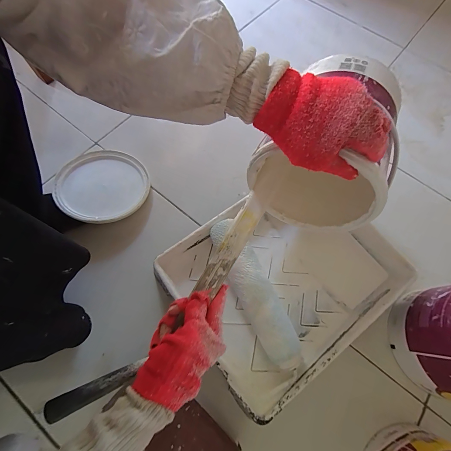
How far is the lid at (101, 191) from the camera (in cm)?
51.1
